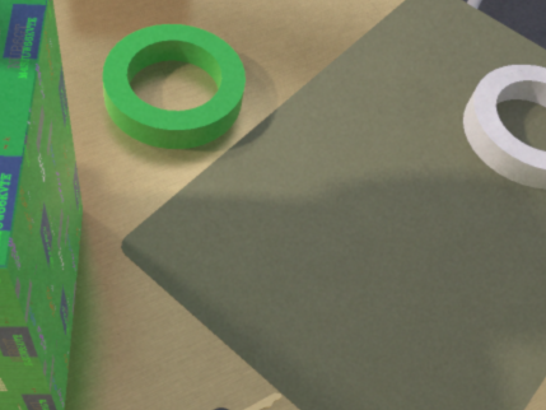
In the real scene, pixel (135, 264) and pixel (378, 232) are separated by 7.1 inches, point to point.
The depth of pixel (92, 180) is 21.1 inches.
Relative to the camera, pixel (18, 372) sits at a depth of 13.9 inches.
